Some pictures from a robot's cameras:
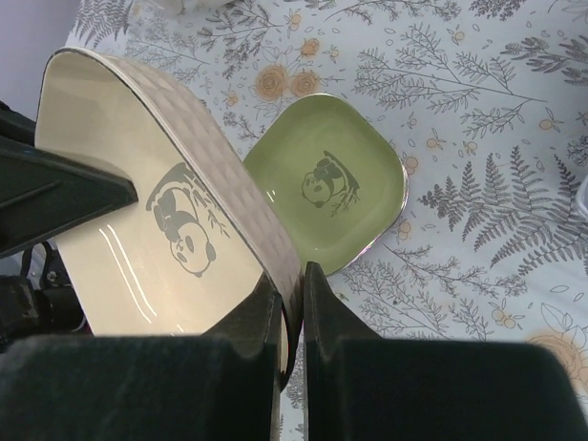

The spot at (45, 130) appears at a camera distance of 17.4 centimetres.
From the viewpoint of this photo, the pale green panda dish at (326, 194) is 36.2 centimetres away.
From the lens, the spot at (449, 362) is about 3.3 centimetres away.
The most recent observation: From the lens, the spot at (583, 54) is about 28.9 centimetres away.
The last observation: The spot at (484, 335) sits 31.2 centimetres from the camera.
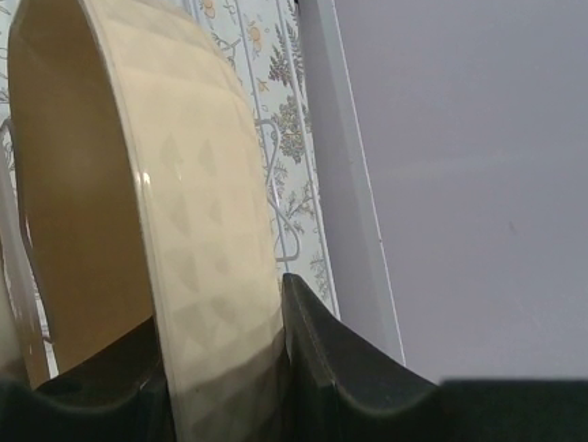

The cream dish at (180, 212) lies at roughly 8.1 centimetres from the camera.
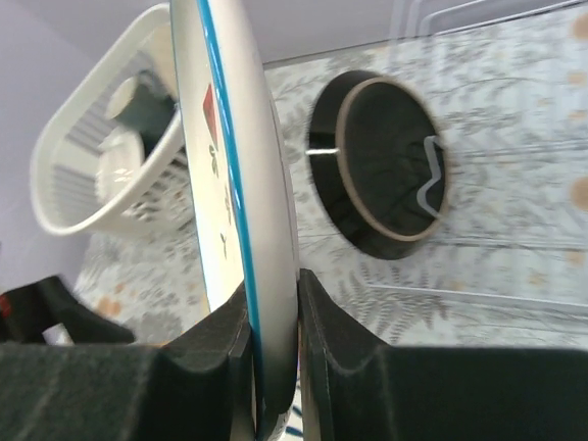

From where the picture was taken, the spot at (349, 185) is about 35.9 centimetres away.
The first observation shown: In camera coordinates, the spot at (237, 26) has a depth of 43.4 centimetres.
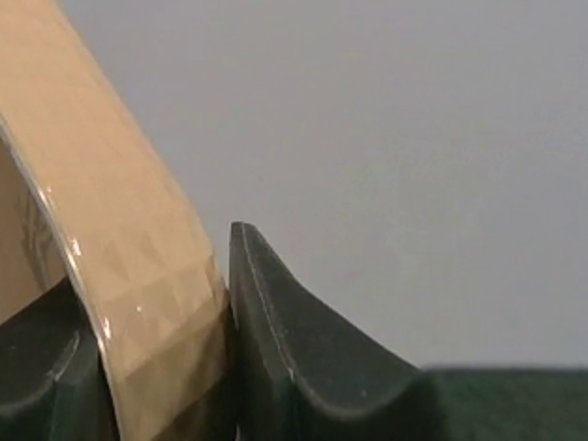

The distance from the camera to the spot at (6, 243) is 19.3 centimetres.
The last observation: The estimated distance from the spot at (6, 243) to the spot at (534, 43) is 27.9 centimetres.
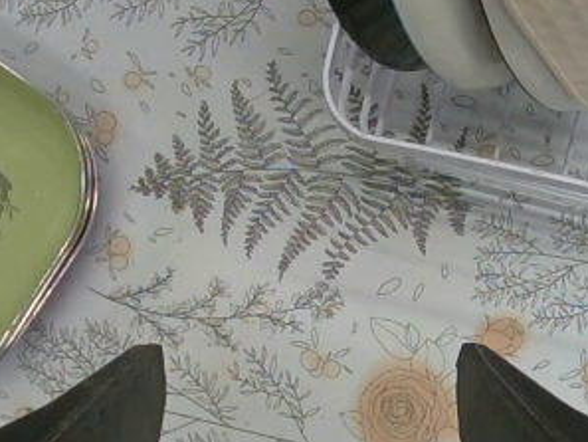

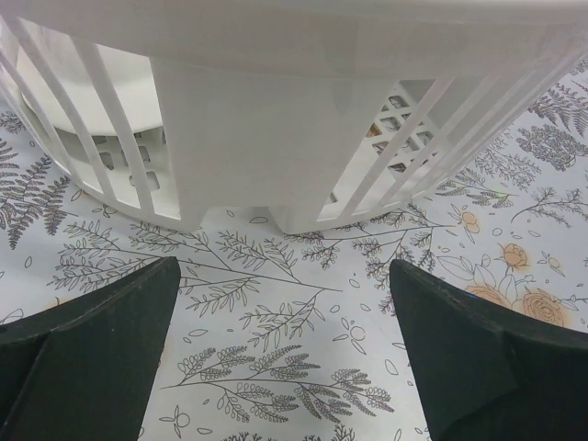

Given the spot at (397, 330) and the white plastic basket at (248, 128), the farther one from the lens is the spot at (397, 330).
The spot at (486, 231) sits 25.1 centimetres from the camera.
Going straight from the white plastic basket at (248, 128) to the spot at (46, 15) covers 6.5 centimetres.
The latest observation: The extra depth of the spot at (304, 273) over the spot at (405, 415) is 3.2 centimetres.
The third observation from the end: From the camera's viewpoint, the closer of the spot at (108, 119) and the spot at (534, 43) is the spot at (108, 119).
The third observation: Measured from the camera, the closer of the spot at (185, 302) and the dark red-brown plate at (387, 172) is the dark red-brown plate at (387, 172).
